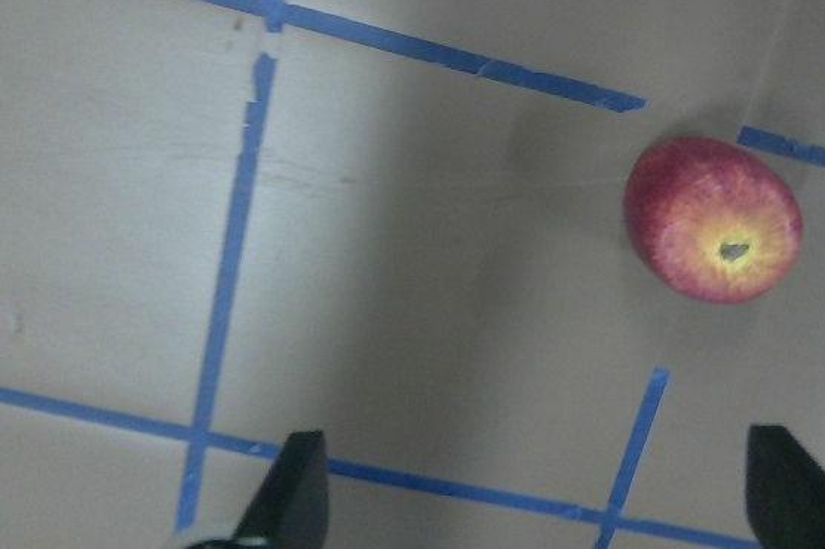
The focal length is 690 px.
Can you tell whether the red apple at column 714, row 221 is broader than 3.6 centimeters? yes
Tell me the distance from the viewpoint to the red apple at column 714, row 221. 297 millimeters
